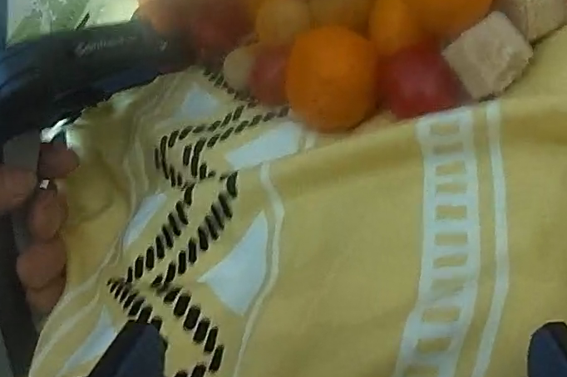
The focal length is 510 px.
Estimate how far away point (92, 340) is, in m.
0.180
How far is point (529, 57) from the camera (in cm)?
17.4
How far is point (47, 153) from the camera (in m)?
0.205
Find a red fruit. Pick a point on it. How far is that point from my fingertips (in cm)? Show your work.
Where the fingertips would meet: at (342, 342), depth ≈ 12.9 cm
Red fruit: at (417, 82), depth ≈ 17.9 cm
Ahead = object depth - fingertip depth = 17.9 - 12.9 = 5.0 cm
Right of the fingertips ≈ 2.7 cm
Down from the fingertips ≈ -7.9 cm
Straight-line distance = √(ahead² + right² + down²) = √(5.0² + 2.7² + (-7.9)²) = 9.7 cm
